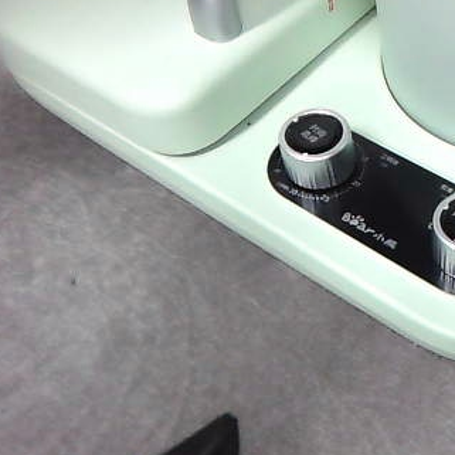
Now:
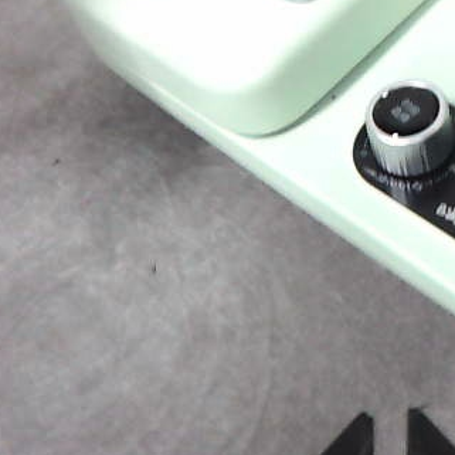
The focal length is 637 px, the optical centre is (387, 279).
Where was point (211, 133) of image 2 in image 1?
[134, 154]
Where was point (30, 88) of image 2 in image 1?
out of view
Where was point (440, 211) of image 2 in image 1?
[345, 219]
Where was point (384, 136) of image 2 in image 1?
[295, 155]
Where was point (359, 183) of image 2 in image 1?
[273, 196]
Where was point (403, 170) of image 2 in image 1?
[312, 184]
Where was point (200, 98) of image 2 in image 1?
[126, 120]
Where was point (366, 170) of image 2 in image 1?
[279, 185]
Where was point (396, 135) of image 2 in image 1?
[305, 154]
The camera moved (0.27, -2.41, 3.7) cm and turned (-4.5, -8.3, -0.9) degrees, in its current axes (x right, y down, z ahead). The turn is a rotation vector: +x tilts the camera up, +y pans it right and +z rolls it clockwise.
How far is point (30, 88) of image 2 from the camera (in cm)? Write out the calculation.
Match in image 1: out of view, so can't triangulate
Depth by eye ≈ 42.3 cm
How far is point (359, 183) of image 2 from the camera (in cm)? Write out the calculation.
Match in image 1: (273, 196)
Lens distortion: small
Corrected for the turn = (273, 196) rotated by (4.5, 8.3, 0.9) degrees = (367, 145)
Shift in y = 145 − 183 = -38 px
Pixels from centre = 145 − 279 = -134 px
Depth = (focal length × move down − pixels from centre × move ahead) ÷ shift = (637 × (-2.41) − (-134) × 3.7) ÷ (-38) = (-1535.17 − (-495.8)) ÷ (-38) = -1039.37 ÷ (-38) = 27.4 cm
